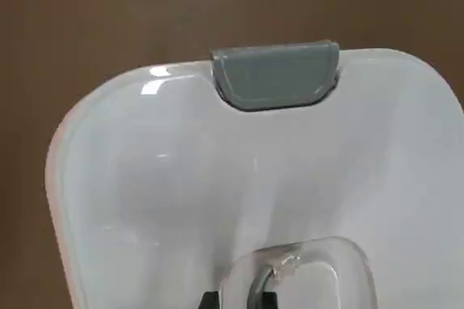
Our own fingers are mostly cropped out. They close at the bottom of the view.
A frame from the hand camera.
| the grey clip at (275, 74) left/right of gripper | Right |
| the lid at (267, 162) L/R of the jaws | Right |
| the lid at (267, 162) camera depth | 0.16 m |
